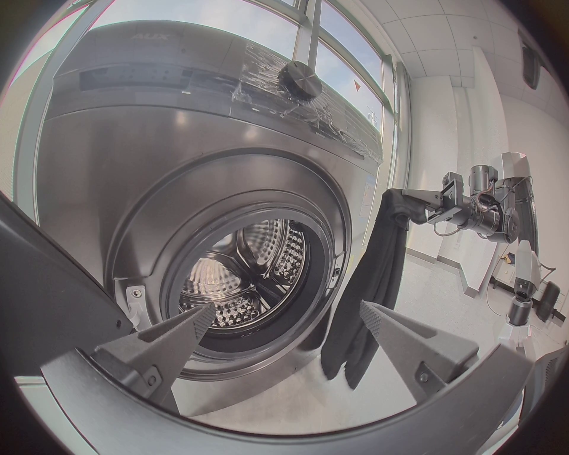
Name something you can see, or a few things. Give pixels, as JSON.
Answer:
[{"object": "garment", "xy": [367, 284]}]

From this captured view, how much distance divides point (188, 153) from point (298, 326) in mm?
399

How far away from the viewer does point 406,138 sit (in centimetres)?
162.4

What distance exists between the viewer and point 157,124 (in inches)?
3.77

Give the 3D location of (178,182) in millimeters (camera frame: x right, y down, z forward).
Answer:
(-101, -44, 127)

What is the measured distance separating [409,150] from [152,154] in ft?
8.827

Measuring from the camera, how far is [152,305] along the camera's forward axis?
0.138m

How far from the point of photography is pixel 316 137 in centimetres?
19.9

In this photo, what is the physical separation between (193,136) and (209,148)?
0.019 meters

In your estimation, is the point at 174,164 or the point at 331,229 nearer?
the point at 174,164

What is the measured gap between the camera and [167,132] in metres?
0.104

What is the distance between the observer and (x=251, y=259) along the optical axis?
0.569 meters

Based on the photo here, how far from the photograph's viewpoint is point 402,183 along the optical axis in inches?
70.59

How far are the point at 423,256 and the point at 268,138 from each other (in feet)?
8.612

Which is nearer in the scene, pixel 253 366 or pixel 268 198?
pixel 268 198

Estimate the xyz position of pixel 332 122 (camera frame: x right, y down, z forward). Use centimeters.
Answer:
(7.6, -16.2, 20.3)

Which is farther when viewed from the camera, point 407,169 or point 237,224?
point 407,169

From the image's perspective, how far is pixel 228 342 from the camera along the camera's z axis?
0.270 m
